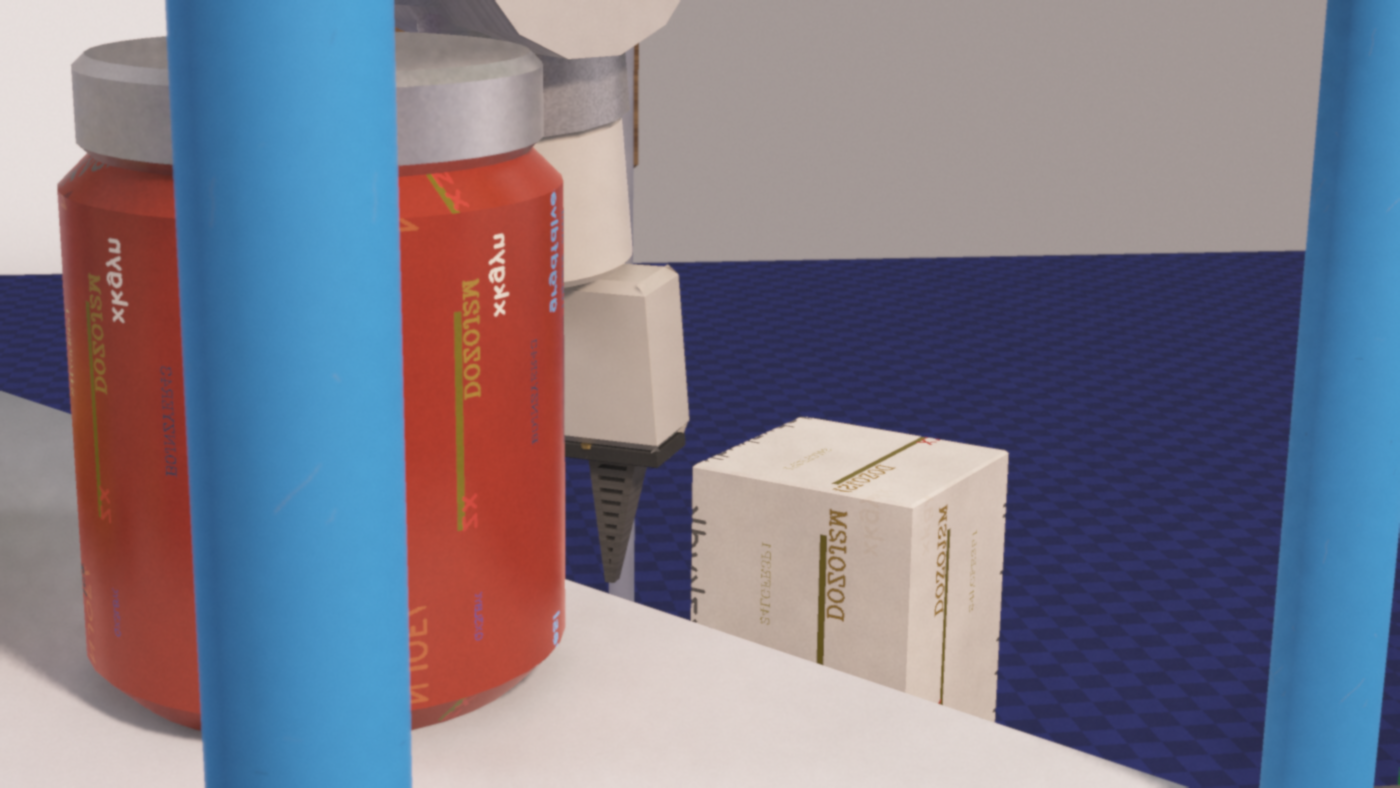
distance from camera to the surface at (1136, 277)?
[A] 232 cm
[B] 500 cm
[B]
distance from camera to the surface at (233, 180)?
[A] 8 cm
[B] 4 cm
[C] 14 cm
[C]
distance from camera to the surface at (711, 586)?
[A] 65 cm
[B] 27 cm
[C] 42 cm
[A]
distance from camera to the surface at (1205, 413)?
[A] 912 cm
[B] 381 cm
[C] 1411 cm
[D] 590 cm
[B]
